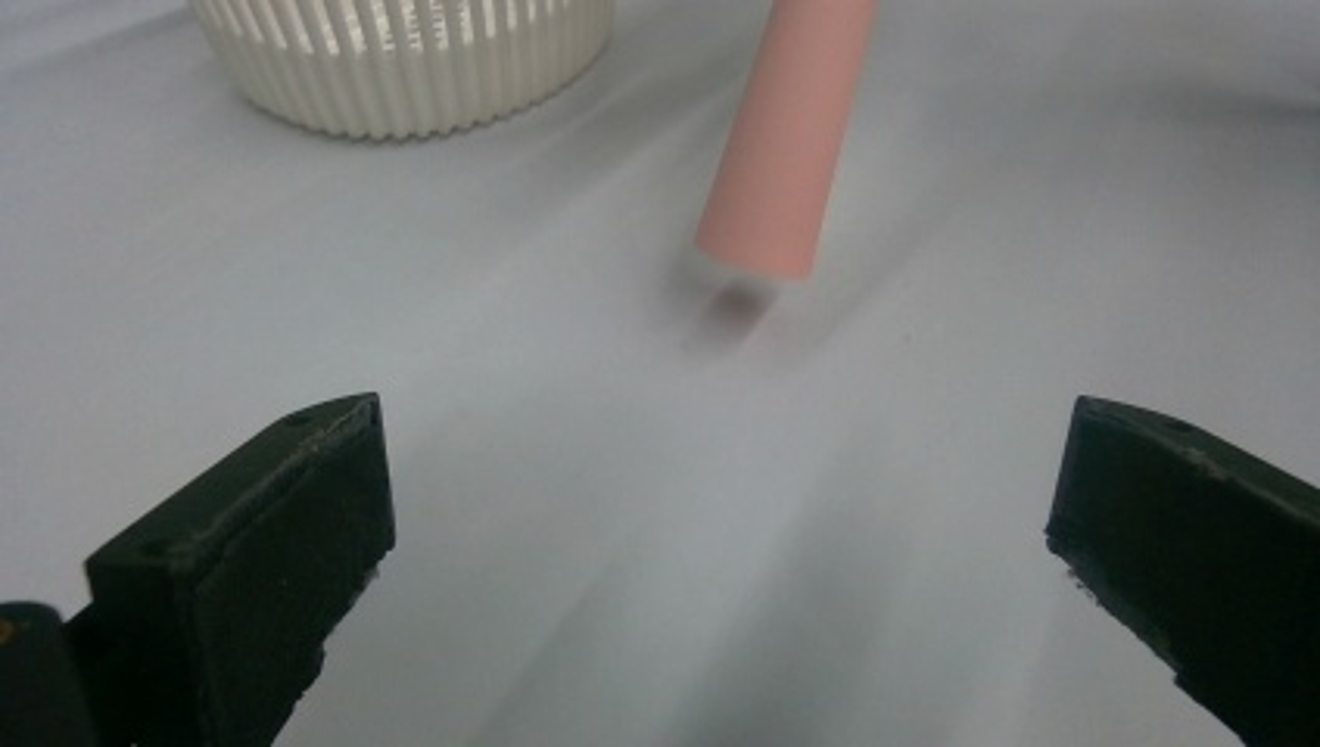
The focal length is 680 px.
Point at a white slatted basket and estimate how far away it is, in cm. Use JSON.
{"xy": [368, 70], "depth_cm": 20.0}
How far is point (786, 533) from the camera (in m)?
0.146
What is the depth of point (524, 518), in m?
0.145
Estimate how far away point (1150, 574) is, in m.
0.075
